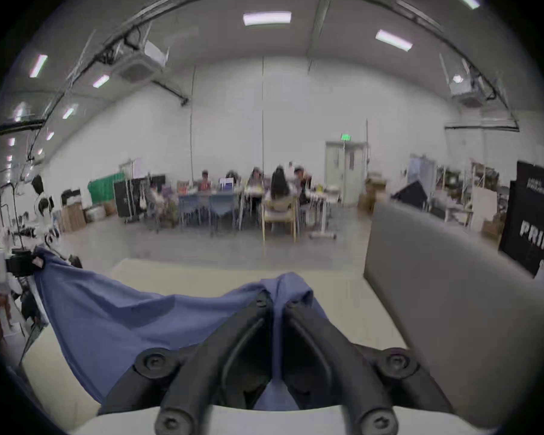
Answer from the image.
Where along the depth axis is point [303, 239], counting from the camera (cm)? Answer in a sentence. Seen from the camera, point [303, 239] lies at a depth of 317 centimetres.
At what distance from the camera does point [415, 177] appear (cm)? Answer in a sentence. Point [415, 177] lies at roughly 554 centimetres from the camera.
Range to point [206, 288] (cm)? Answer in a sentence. The camera is separated from point [206, 288] by 100 centimetres.
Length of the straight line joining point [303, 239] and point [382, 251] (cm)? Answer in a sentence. The segment joining point [303, 239] and point [382, 251] has a length of 242 centimetres.
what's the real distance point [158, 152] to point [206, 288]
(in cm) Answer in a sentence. Measured in 3D, the distance from point [158, 152] to point [206, 288] is 668 centimetres.
